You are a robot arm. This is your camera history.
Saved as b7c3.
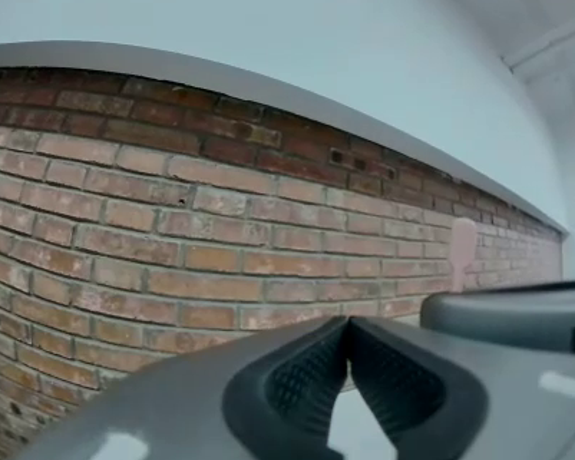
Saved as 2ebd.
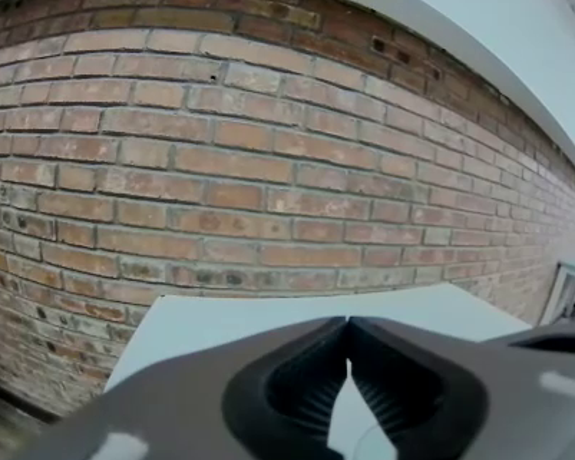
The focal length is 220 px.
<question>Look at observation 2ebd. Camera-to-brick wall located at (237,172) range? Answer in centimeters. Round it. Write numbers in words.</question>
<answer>forty-one centimetres</answer>
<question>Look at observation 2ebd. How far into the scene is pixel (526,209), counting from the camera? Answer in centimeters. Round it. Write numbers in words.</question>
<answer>fifty-seven centimetres</answer>
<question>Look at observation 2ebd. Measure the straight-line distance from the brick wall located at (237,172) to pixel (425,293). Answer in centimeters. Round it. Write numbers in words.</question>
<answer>fifty-five centimetres</answer>
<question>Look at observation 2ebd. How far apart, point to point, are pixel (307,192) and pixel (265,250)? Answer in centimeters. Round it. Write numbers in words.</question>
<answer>fourteen centimetres</answer>
